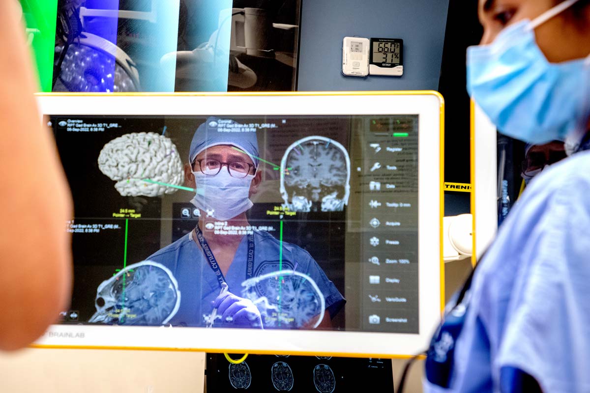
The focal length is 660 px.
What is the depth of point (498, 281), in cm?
65.3
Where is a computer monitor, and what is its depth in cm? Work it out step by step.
Position in the image: (253, 221)
Edges: (65, 224), (439, 227)
Size in pixels = √((439 − 65)² + (227 − 224)²) = 374 px
Real size ≈ 58.0 cm
Depth = focal length × real size ÷ size in pixels = 660 × 58.0 ÷ 374 = 102.4 cm
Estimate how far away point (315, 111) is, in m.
1.034
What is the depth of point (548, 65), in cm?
75.8
